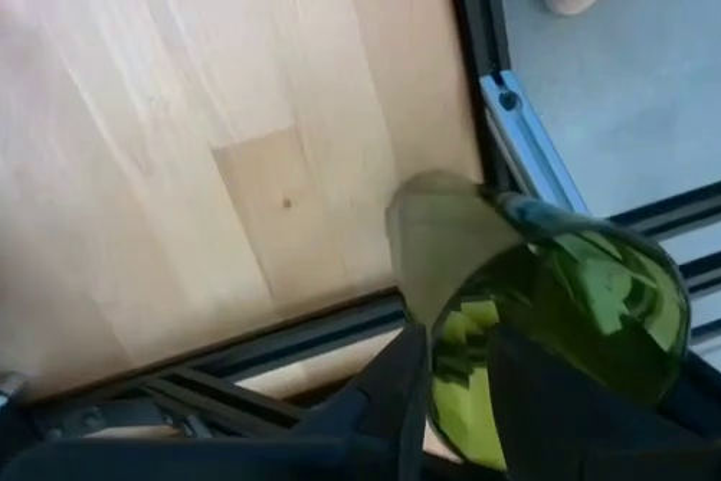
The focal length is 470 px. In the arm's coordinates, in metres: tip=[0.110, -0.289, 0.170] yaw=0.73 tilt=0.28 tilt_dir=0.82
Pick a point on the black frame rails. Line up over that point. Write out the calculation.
Black frame rails: at (520, 130)
Spot straight below the gripper: (342, 202)
Gap right in the picture ≈ 0.095 m
Gap up in the picture ≈ 0.041 m
Picture right, in the arm's axes = (cos(yaw), sin(yaw)) = (cos(0.73), sin(0.73)) = (0.745, 0.667)
Picture up, in the arm's axes = (-sin(yaw), cos(yaw)) = (-0.667, 0.745)
Move = gap right × picture right + gap up × picture up = 0.095 × (0.745, 0.667) + 0.041 × (-0.667, 0.745) = (0.043, 0.094) m
Target = tip + move = (0.110, -0.289) + (0.043, 0.094) = (0.153, -0.195) m
Length of the move = √(0.043² + 0.094²) = 0.103 m
Lined up before the move (within 0.02 m)? 0.103 ≥ 0.02, so no
